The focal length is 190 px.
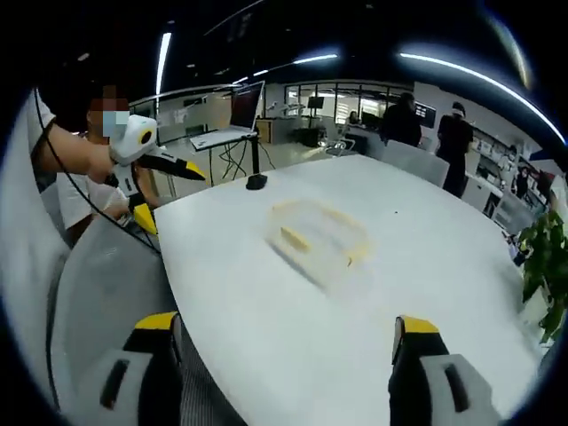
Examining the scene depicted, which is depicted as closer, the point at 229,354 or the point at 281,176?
the point at 229,354

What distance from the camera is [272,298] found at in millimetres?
276

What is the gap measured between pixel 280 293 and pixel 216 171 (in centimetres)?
295.2

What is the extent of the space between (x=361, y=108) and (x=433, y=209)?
199.37 inches

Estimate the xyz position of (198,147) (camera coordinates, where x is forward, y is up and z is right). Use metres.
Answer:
(0.620, 0.301, -0.334)

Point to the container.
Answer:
(319, 235)

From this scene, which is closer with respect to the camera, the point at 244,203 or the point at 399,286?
the point at 399,286

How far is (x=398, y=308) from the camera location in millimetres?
249

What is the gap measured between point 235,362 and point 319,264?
0.722ft

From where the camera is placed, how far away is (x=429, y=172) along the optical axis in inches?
32.08

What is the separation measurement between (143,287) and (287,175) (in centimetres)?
61.4

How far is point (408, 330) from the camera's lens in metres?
0.074

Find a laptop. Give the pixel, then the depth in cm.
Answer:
(235, 111), 85.6 cm

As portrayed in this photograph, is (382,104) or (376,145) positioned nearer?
(376,145)

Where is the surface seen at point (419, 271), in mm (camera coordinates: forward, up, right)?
(310, -94, 280)

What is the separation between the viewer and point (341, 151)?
106.42 inches

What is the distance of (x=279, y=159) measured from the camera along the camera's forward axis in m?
3.574

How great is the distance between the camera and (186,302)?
0.258 m

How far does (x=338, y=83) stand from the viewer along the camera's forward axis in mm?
4150

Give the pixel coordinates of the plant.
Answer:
(541, 266)
